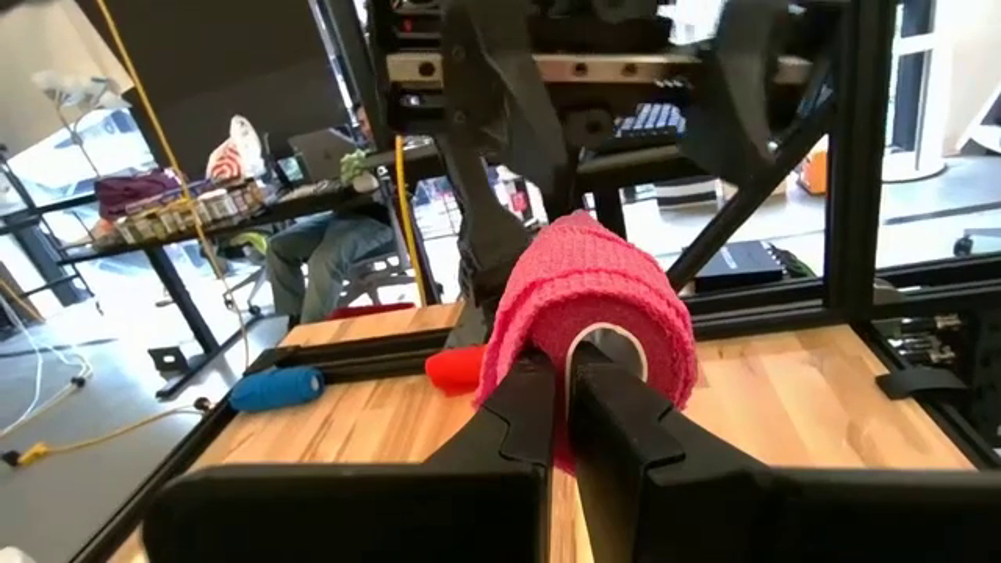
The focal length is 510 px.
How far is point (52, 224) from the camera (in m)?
3.815
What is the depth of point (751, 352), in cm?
52.6
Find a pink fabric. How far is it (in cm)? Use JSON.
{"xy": [588, 280], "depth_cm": 10.5}
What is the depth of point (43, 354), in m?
3.667
